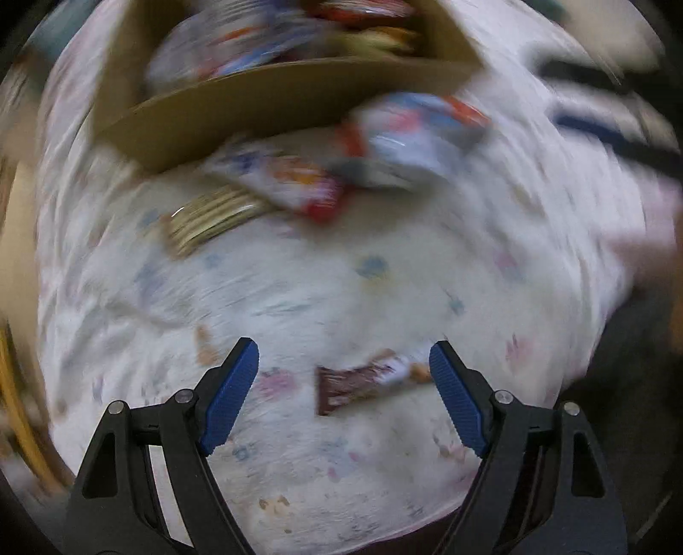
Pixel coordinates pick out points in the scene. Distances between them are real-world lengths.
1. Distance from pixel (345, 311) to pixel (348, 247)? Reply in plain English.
The real-world distance between pixel (348, 247) and pixel (345, 311) is approximately 1.6in.
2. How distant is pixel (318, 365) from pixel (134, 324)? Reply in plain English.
As the crow flies, pixel (134, 324) to pixel (318, 365) is 5.3in.
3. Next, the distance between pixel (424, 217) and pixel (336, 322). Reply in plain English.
The Euclidean distance from pixel (424, 217) to pixel (336, 322) measures 3.9in.
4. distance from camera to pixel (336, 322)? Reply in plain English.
Along the camera's viewing axis, pixel (336, 322) is 6.2in out.
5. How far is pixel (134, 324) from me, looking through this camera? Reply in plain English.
Looking through the camera, pixel (134, 324) is about 5.5in away.
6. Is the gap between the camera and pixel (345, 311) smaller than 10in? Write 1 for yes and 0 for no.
1
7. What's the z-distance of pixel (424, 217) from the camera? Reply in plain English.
The camera is separated from pixel (424, 217) by 7.2in.
